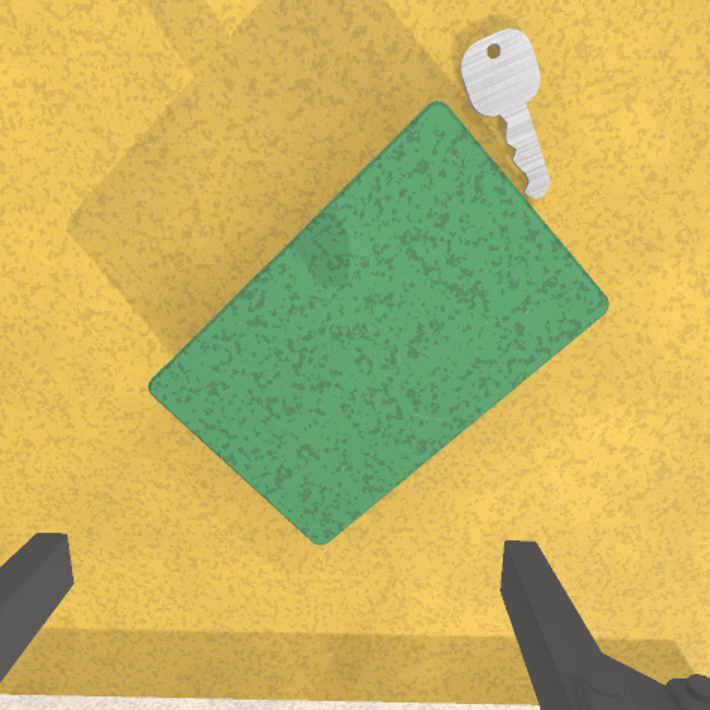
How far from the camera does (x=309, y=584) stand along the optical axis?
23.2cm

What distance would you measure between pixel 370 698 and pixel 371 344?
0.519ft

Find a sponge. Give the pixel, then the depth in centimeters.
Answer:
(380, 329), 17.2 centimeters

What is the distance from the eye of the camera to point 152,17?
0.595 ft

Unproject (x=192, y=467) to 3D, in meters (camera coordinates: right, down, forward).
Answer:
(-0.057, 0.040, 0.219)

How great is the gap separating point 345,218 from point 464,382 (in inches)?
2.20

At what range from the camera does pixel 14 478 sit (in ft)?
0.73

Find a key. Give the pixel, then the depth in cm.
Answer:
(508, 98), 18.3 cm

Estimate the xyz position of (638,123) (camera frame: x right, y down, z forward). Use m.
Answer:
(0.084, -0.068, 0.187)

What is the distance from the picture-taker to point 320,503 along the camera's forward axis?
7.36 inches

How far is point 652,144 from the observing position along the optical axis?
0.19 metres

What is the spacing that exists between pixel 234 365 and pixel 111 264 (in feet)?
0.20

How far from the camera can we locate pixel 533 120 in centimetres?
18.7

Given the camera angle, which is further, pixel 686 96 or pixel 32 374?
pixel 32 374

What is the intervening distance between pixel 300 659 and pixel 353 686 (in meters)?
0.02

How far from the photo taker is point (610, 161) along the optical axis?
190 millimetres

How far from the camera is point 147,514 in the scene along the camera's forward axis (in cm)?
22.5
